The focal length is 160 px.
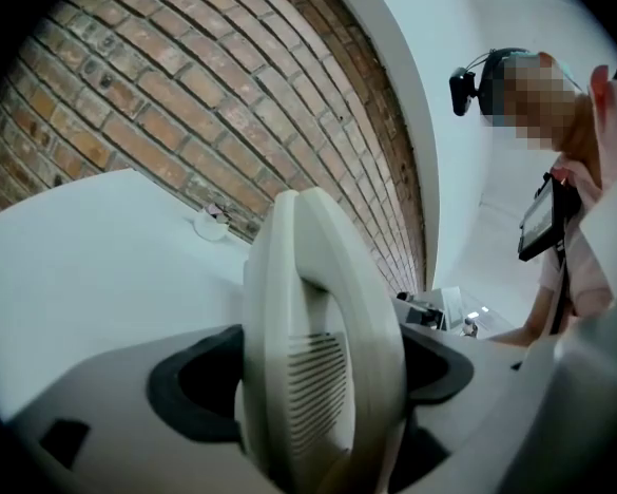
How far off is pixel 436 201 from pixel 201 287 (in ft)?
3.04

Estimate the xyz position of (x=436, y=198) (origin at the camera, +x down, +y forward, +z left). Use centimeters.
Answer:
(-23.6, 62.2, -61.3)

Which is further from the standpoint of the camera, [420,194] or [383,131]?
[420,194]

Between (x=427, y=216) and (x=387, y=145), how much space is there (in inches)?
21.58

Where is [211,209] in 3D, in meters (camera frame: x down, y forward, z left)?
(-0.057, 0.221, 0.148)

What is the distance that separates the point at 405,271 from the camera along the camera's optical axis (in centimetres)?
115.4

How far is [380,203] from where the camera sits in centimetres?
61.0

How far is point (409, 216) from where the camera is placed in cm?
78.8

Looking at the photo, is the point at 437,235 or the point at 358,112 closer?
the point at 358,112

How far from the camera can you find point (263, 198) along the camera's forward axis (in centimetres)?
38.3

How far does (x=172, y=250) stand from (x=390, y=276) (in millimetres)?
1145

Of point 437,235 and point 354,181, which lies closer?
point 354,181

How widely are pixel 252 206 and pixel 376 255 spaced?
2.130ft

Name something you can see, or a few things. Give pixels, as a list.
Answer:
- smooth cream handset (316, 341)

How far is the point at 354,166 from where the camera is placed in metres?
0.47

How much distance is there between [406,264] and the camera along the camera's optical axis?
3.564 ft

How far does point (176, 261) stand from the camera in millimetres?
164

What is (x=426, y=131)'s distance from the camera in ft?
1.30
